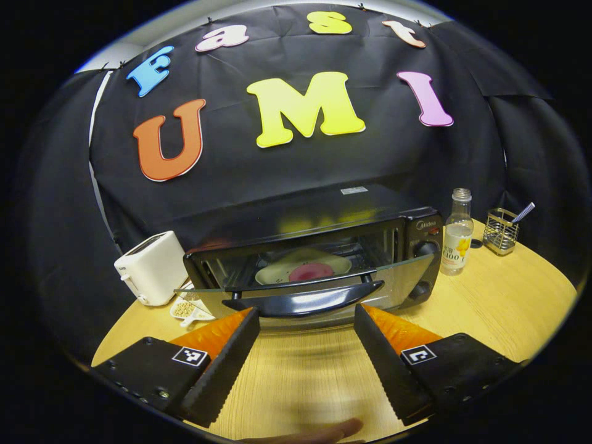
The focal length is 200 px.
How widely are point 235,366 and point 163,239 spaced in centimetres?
47.9

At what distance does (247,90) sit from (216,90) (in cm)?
11.3

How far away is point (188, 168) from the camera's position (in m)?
0.521

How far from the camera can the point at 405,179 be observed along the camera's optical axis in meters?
0.523

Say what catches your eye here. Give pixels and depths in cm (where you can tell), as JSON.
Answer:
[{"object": "white toaster", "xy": [153, 268], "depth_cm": 36.8}, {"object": "glass bottle", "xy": [457, 237]}, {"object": "pale plate", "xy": [286, 270]}, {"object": "round wooden table", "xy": [508, 308]}, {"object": "black electric oven", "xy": [423, 245], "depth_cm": 19.5}, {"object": "wire utensil holder", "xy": [501, 231]}]

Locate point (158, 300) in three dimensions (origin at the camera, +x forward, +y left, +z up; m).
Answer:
(0.357, 0.341, -0.213)

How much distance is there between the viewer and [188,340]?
0.082 m

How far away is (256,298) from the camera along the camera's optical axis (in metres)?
0.152

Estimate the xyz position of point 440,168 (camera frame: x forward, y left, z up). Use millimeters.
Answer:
(508, -480, 209)

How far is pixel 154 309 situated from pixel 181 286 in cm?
11.6

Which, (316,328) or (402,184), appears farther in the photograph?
(402,184)

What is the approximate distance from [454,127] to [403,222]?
0.646 meters

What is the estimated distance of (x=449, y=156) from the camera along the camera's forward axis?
1.609 ft

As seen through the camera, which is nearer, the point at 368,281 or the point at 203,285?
the point at 368,281

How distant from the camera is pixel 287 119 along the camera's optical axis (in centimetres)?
49.3

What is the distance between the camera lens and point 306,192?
539 mm

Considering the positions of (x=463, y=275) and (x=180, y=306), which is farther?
(x=180, y=306)

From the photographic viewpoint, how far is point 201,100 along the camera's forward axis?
468mm
